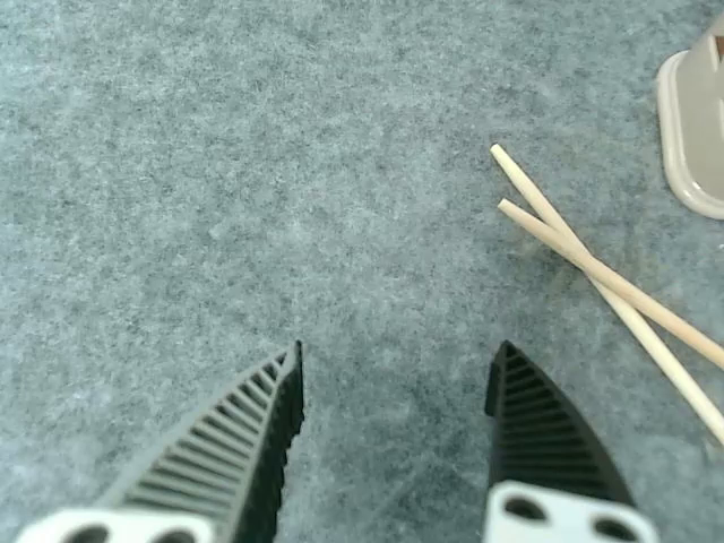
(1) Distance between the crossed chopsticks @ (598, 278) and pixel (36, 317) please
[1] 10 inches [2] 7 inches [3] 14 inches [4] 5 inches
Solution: 2
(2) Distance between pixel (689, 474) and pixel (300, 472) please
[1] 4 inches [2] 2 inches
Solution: 1
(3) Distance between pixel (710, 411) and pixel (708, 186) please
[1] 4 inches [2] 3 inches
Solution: 2
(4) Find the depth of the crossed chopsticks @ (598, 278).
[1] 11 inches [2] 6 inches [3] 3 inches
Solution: 2
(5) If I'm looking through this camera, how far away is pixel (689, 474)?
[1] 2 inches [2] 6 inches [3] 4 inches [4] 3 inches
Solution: 2
